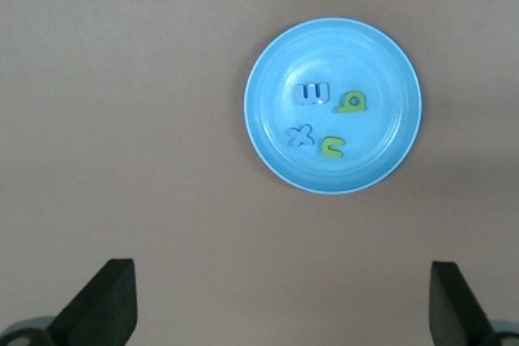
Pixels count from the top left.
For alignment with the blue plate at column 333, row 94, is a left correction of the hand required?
no
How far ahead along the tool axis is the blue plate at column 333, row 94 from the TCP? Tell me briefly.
I'd say 16.6 inches.
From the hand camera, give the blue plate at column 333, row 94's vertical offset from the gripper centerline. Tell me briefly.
It's 1.3 inches up.
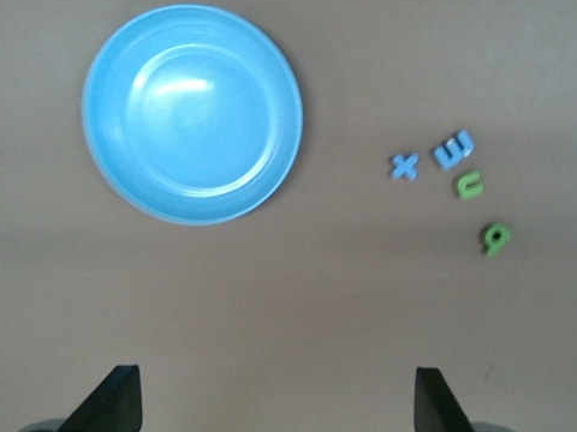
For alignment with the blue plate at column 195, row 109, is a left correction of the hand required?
yes
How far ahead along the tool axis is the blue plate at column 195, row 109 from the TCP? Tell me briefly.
I'd say 11.6 inches.
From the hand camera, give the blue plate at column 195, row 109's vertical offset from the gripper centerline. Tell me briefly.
It's 5.5 inches up.
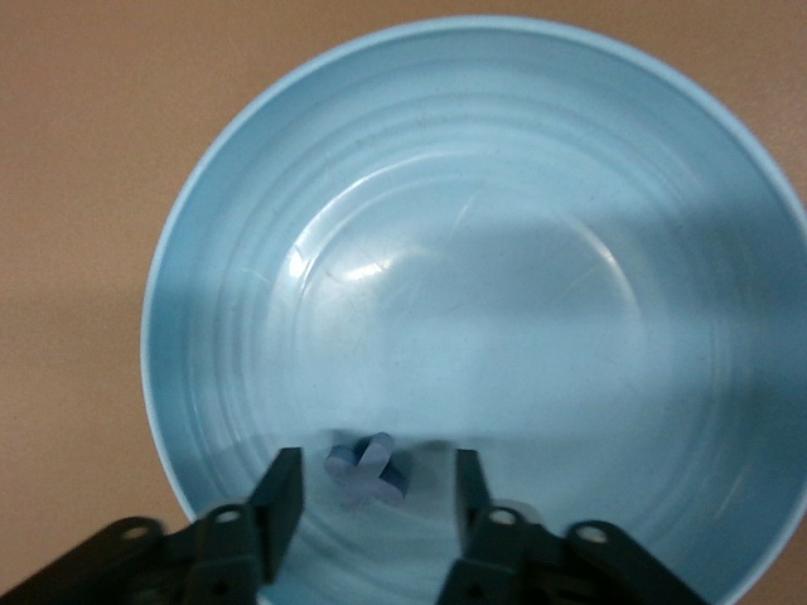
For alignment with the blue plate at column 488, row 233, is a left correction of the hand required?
no
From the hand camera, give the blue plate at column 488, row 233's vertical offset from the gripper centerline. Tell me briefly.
It's 3.4 inches up.
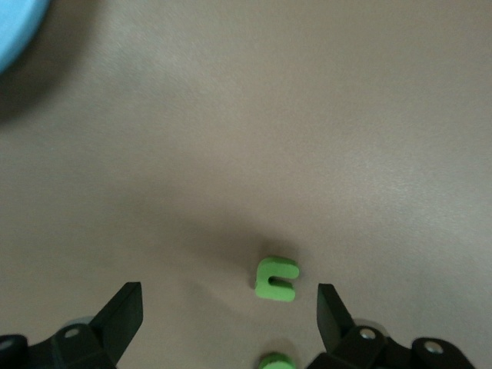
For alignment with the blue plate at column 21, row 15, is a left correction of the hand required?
yes
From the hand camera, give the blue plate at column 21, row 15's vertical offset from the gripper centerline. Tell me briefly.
It's 5.6 inches up.
